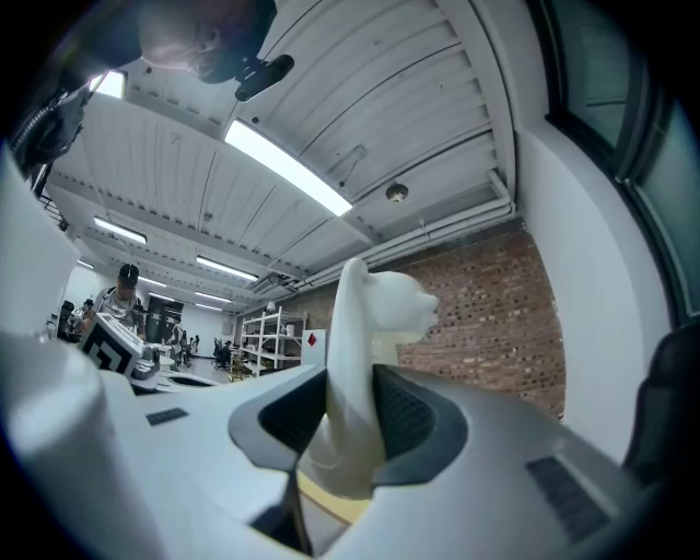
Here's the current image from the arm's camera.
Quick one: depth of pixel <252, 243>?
244.4 centimeters
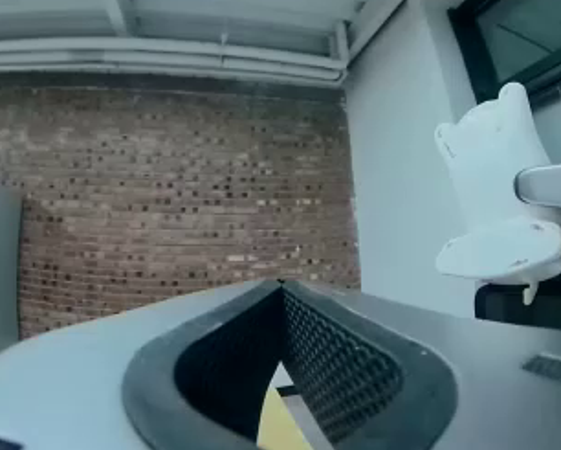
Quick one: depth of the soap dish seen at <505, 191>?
17.7 centimeters
